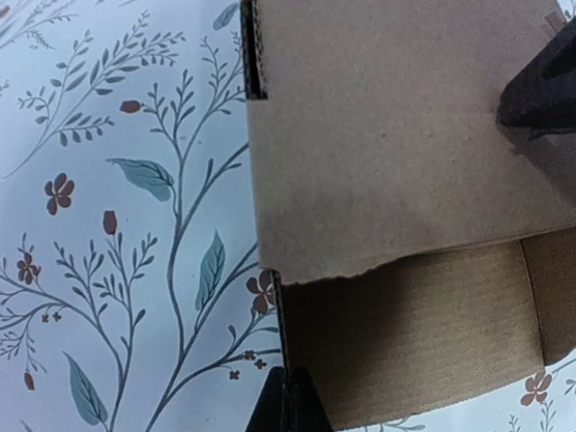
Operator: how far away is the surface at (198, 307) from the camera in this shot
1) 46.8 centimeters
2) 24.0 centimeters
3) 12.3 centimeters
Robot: 3) 12.3 centimeters
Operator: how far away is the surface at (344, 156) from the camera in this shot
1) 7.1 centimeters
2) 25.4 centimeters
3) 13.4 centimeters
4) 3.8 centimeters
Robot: 1) 7.1 centimeters
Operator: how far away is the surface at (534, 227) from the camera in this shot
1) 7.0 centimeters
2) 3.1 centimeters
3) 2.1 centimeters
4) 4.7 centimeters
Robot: 1) 7.0 centimeters
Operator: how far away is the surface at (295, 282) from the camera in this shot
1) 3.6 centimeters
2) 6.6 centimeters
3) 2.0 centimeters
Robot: 2) 6.6 centimeters
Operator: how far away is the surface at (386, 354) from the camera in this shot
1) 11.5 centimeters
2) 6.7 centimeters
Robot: 1) 11.5 centimeters
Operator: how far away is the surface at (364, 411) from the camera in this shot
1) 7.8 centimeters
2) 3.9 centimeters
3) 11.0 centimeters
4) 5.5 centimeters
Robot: 3) 11.0 centimeters
